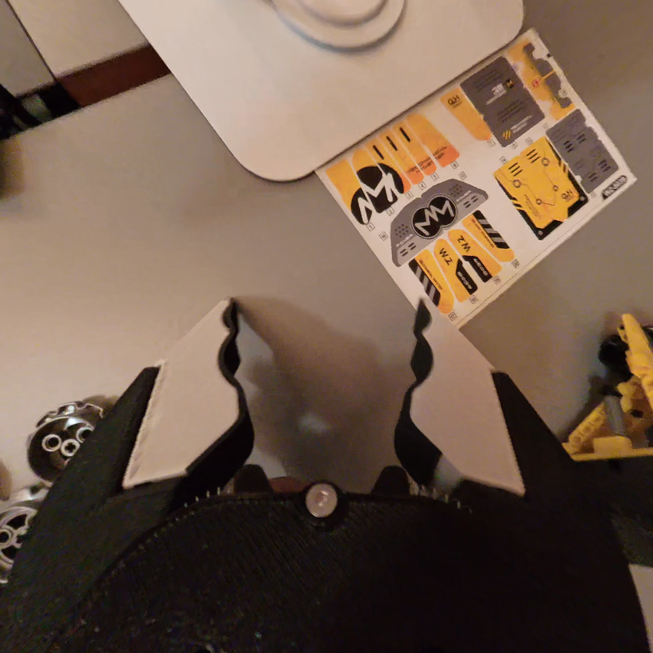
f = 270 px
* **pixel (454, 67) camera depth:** 6.9 inches
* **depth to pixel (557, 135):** 7.4 inches
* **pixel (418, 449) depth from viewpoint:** 2.7 inches
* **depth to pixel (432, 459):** 2.6 inches
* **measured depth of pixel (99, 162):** 5.7 inches
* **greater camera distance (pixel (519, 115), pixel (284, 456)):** pixel (519, 115)
